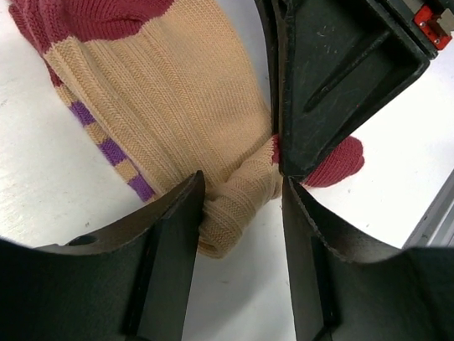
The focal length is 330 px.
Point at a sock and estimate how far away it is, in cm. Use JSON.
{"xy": [156, 83], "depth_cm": 15.3}
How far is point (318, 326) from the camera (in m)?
0.070
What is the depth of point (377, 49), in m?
0.140
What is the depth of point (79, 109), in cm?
14.1
